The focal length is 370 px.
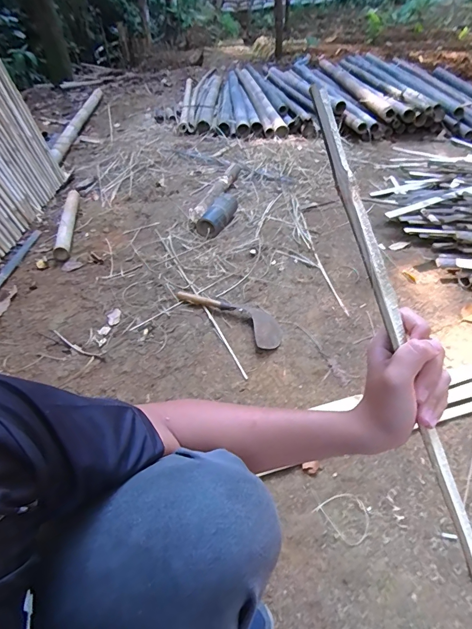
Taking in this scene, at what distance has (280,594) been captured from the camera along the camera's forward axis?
0.647 m

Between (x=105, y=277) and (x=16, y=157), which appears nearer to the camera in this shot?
(x=105, y=277)

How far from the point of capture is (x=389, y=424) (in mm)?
327

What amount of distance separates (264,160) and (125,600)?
7.172 feet

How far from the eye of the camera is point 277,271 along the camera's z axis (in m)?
1.369

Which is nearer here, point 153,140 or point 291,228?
point 291,228

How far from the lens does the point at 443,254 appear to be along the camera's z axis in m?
1.392

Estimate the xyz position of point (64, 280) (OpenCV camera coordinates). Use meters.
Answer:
(-0.635, -0.127, 1.375)

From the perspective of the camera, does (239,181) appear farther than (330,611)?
Yes

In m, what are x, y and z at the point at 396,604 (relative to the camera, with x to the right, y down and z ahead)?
(0.272, 0.492, 0.629)

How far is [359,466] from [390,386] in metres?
0.590

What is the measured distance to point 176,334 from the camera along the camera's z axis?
1.134 meters

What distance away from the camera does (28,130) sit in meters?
1.979

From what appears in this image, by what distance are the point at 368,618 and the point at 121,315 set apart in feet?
3.185

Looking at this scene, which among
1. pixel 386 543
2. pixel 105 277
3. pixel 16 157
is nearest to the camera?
pixel 386 543

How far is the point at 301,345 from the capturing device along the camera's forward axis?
1.086m

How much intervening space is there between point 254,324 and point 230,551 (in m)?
0.878

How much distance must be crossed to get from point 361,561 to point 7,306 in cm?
123.2

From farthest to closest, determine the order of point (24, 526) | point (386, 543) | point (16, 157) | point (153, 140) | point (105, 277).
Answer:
point (153, 140) > point (16, 157) > point (105, 277) > point (386, 543) > point (24, 526)

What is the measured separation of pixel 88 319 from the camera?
118.4cm

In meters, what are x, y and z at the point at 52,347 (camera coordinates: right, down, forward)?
(-0.549, 0.100, 1.111)

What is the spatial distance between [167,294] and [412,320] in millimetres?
1029

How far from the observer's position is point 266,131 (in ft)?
8.667
